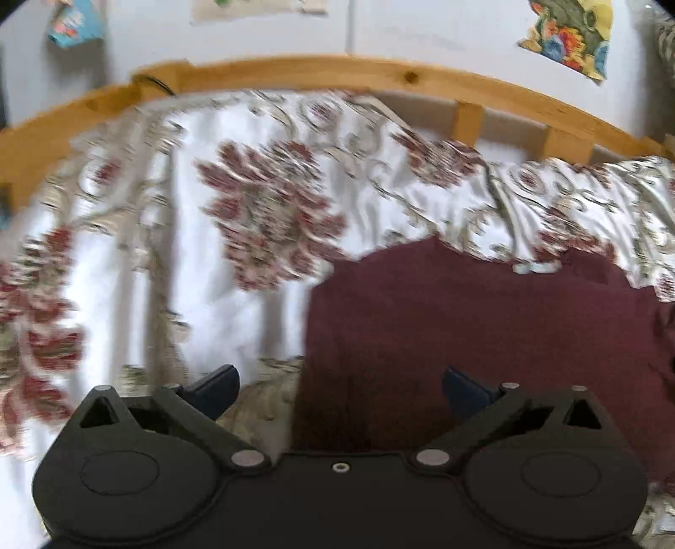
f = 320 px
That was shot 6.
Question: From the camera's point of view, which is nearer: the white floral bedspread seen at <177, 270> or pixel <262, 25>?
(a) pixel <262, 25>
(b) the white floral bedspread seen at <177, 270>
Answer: b

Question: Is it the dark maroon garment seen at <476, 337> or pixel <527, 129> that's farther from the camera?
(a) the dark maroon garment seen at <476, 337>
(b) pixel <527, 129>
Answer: b

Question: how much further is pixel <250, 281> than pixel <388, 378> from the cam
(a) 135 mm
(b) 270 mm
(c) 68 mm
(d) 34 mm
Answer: d

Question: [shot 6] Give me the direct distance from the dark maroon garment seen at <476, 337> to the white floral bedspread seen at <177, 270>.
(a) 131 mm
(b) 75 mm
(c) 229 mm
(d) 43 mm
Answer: c

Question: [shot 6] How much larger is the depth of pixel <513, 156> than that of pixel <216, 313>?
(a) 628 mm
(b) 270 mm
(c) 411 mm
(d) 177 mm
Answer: b

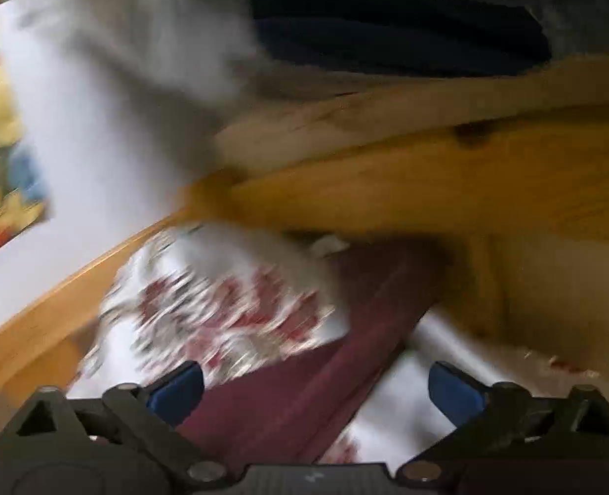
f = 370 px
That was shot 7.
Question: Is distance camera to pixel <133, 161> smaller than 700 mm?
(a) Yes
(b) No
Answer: a

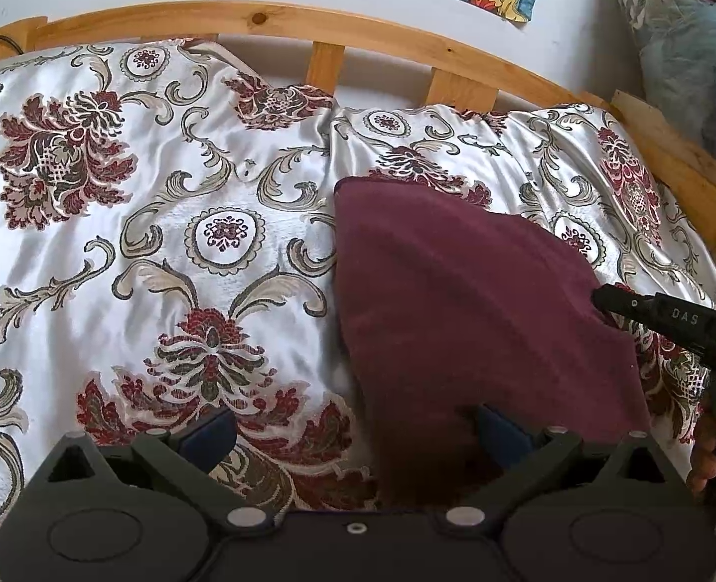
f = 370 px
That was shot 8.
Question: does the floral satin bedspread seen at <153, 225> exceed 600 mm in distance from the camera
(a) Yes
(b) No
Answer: b

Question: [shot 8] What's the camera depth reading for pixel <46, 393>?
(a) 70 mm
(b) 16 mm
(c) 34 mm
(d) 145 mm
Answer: d

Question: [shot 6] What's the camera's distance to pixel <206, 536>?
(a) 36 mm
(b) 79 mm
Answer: a

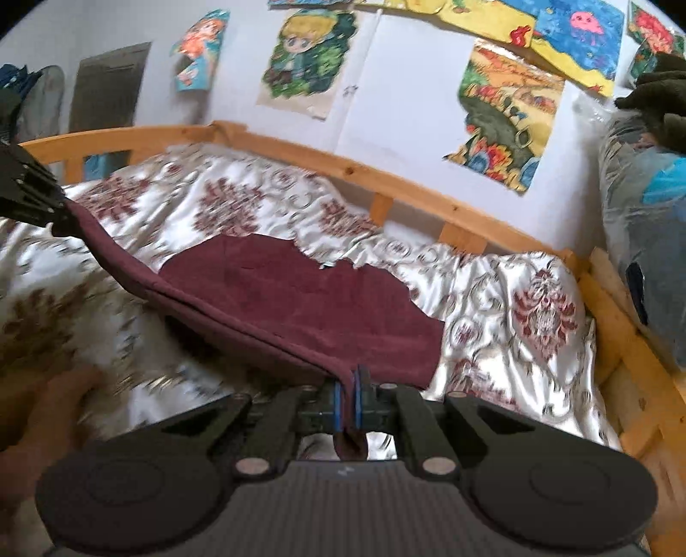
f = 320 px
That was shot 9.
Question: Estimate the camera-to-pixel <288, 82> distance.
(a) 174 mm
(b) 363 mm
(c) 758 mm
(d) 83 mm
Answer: c

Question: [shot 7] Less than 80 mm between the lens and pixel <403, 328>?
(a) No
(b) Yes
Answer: a

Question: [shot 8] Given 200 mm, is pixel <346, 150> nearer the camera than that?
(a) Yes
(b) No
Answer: b

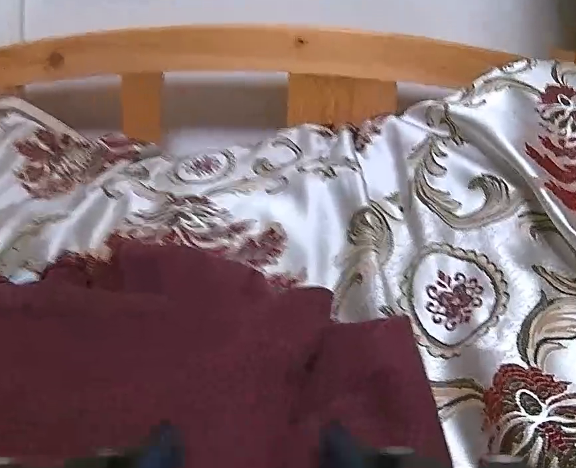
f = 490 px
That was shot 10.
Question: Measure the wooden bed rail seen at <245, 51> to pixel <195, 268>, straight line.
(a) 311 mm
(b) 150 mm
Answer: a

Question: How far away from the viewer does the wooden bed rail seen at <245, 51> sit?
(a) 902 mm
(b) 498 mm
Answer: b

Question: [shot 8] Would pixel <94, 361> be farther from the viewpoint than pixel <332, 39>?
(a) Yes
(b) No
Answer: b

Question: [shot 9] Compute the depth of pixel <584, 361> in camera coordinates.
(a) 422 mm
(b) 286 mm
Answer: a

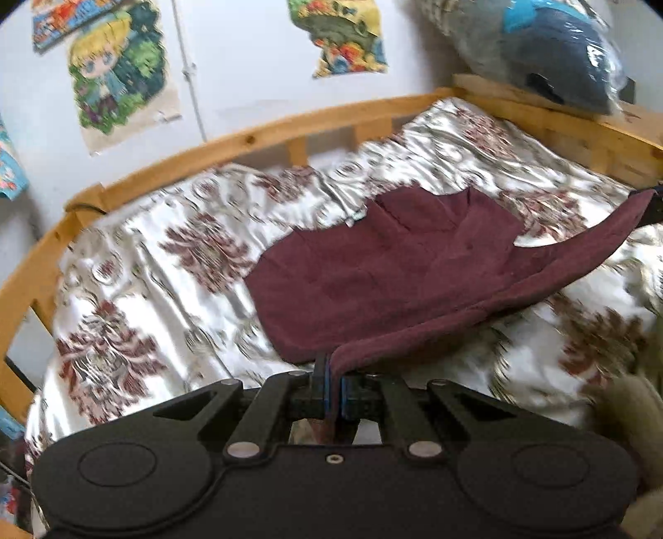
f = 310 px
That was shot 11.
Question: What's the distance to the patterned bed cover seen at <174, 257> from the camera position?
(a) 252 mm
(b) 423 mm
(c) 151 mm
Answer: b

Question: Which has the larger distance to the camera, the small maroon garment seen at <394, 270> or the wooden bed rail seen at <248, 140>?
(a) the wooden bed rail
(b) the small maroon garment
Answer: a

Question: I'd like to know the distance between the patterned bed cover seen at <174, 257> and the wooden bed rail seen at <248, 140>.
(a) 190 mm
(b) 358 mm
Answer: b

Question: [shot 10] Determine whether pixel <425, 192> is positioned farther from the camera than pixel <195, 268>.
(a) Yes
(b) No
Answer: a

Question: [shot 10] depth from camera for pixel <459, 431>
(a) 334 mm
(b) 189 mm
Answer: b

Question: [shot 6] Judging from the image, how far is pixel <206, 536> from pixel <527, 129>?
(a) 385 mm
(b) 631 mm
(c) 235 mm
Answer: b

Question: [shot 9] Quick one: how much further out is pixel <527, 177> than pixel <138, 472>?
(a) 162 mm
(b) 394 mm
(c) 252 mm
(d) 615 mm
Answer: d

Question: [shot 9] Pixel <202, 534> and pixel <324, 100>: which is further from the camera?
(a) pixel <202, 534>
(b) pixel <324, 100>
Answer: b

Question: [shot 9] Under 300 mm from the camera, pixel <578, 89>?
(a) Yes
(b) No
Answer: b

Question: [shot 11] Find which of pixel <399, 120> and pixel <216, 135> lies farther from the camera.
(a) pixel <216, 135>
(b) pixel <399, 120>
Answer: b

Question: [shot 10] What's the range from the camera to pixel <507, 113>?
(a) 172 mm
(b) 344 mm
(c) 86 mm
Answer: b

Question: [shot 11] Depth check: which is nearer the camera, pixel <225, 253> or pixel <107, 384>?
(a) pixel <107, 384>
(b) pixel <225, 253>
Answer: a

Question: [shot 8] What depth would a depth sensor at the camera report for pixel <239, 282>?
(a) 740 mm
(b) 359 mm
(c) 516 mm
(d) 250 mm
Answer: d

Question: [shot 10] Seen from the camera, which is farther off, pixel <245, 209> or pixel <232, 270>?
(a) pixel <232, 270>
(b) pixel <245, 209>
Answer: b

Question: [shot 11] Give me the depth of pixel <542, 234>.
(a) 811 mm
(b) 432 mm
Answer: b

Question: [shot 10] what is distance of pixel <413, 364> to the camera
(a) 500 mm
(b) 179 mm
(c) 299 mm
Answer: b

